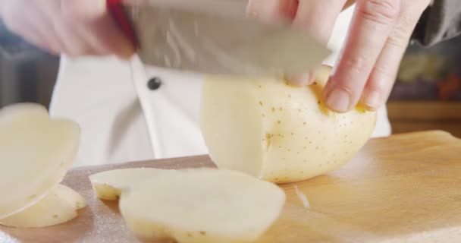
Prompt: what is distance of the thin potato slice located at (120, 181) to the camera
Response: 42.6 cm

